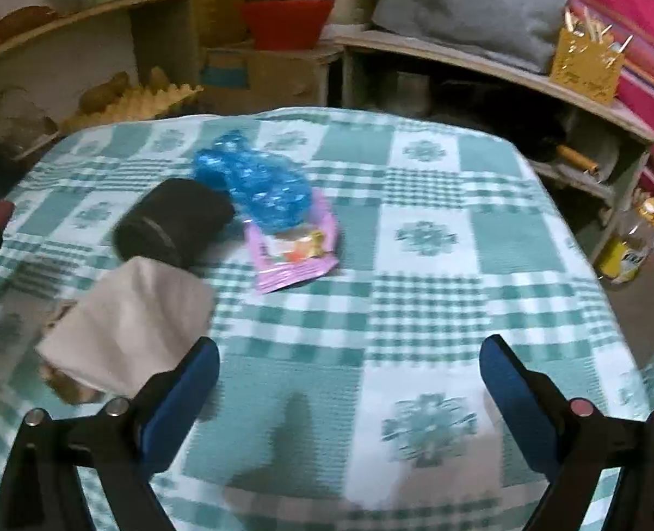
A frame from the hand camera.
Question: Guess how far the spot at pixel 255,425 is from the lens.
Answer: 0.155 m

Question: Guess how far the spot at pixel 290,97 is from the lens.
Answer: 0.639 m

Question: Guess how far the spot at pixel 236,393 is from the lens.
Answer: 0.167 m

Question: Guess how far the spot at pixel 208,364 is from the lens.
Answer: 0.103 m

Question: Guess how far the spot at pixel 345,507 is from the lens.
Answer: 0.125 m

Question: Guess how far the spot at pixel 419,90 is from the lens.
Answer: 0.722 m

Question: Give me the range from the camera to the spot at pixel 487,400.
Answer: 0.160 m

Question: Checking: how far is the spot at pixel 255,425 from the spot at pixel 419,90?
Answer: 0.808 m

